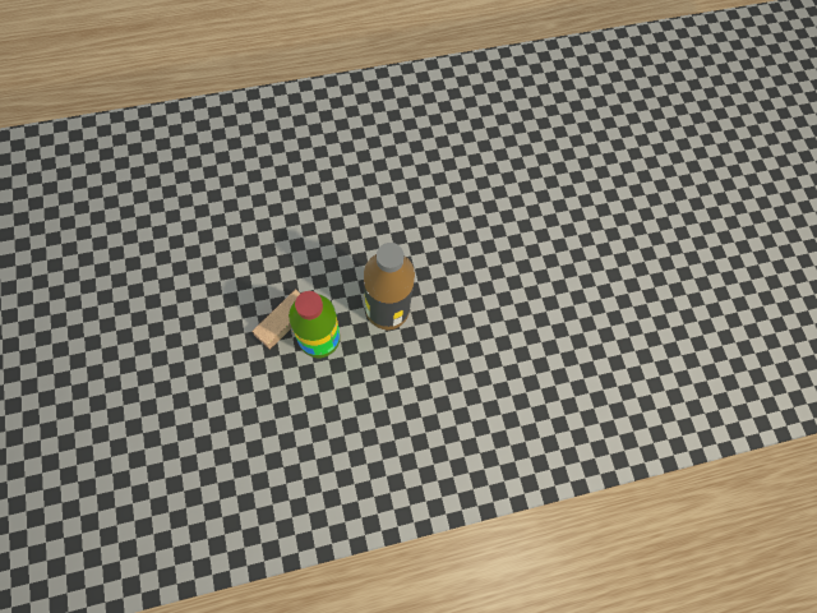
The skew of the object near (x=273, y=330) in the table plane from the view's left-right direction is 48°.
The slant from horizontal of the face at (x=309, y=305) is 0°.
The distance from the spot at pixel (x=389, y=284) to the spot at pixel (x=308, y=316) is 3.8 inches.
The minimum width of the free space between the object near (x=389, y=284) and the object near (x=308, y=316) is 1.6 inches.
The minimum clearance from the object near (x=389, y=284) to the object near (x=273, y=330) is 2.8 inches.
